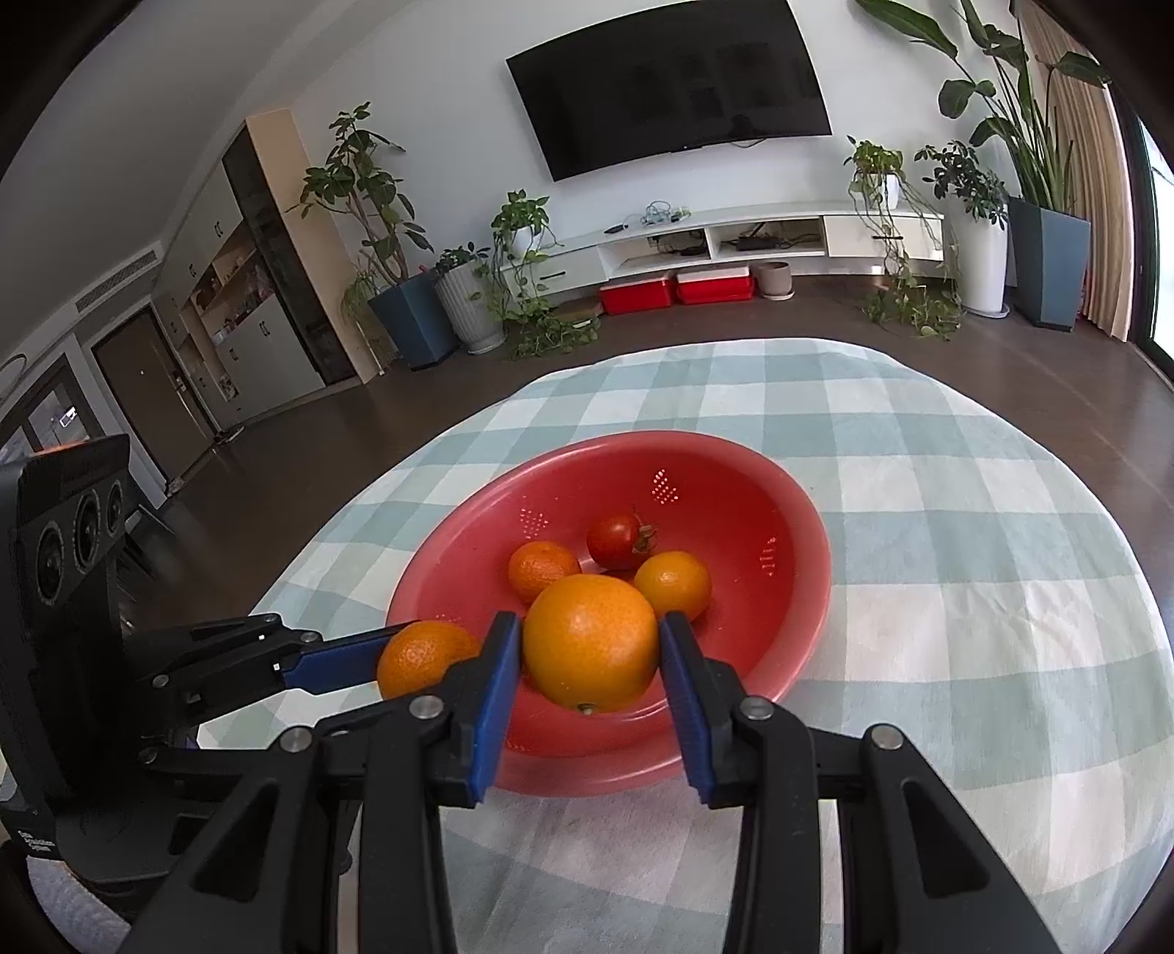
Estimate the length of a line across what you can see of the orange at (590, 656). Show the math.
Physical size ~ 3.7 cm
Edge pixels: (590, 574), (590, 713)
Apparent size = 713 - 574 = 139 px
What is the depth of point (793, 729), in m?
0.068
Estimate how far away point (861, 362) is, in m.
0.340
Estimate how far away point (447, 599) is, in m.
0.220
